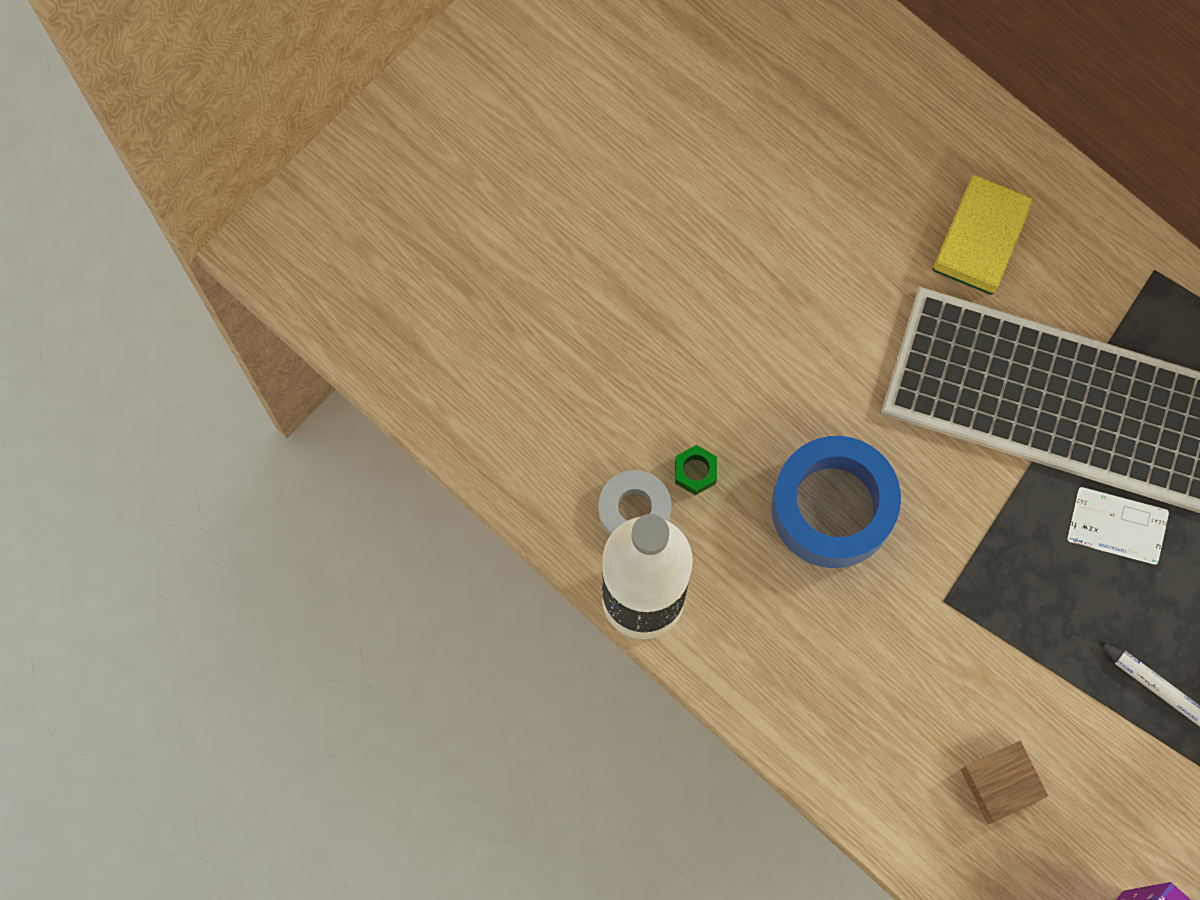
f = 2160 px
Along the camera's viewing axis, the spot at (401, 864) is two hundred sixty-two centimetres out.
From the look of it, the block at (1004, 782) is one hundred ninety-three centimetres from the camera.
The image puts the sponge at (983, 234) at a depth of two hundred six centimetres.
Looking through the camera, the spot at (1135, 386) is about two hundred three centimetres away.
